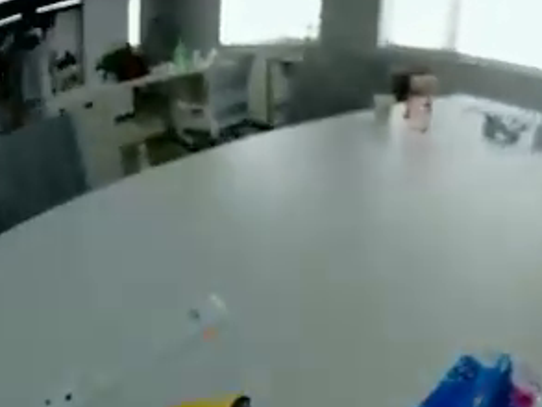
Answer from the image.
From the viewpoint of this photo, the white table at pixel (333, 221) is 65.2 centimetres away.
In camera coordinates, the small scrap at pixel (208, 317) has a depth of 47.6 centimetres.
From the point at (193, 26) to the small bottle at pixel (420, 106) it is 423.4 centimetres.
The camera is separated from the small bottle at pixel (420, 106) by 112.0 centimetres.
